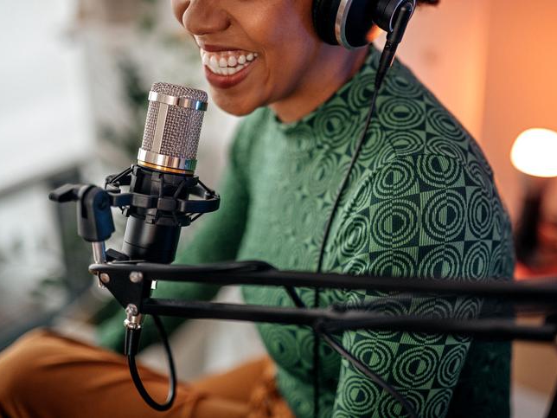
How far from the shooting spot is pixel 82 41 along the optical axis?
6.24 ft

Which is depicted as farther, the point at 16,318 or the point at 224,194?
the point at 16,318

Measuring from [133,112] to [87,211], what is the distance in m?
1.42

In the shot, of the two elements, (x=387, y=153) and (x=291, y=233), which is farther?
(x=291, y=233)

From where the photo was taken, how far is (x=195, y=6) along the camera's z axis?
74 centimetres

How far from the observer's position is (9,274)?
6.50ft

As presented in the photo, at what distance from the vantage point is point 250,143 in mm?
1101

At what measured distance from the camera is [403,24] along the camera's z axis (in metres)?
0.70

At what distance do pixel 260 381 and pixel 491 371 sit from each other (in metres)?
0.42

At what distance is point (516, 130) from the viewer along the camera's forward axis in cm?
172

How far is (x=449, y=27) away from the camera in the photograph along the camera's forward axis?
1.45 meters

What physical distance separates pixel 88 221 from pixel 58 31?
158 centimetres

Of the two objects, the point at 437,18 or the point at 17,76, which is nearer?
the point at 437,18

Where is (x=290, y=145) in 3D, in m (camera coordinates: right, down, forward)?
(0.02, -0.09, 0.93)

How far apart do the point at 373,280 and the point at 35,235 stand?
5.98ft

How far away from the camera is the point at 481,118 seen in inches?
67.6

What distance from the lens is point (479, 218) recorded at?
74 cm

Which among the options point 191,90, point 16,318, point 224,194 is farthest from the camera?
point 16,318

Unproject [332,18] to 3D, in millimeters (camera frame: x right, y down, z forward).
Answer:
(63, -220, 723)

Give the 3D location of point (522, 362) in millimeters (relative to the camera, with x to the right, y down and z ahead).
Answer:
(632, 396, 1617)

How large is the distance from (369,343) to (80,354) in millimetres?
472

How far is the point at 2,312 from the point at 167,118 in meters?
1.62

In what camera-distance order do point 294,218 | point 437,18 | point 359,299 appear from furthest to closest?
point 437,18 > point 294,218 > point 359,299
